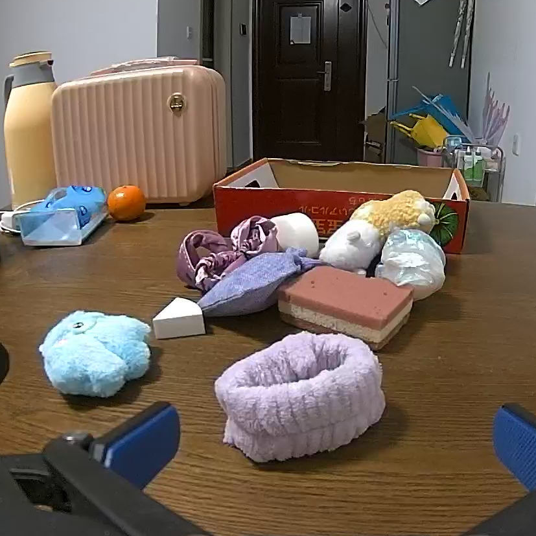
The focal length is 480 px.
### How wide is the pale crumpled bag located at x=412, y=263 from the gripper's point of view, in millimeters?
64

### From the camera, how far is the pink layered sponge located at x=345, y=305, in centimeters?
39

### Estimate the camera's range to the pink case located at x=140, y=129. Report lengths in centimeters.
72

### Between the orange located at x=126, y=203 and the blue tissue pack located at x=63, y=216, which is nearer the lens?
blue tissue pack

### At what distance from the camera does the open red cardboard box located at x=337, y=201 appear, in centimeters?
59

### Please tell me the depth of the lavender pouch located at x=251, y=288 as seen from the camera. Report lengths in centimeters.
39

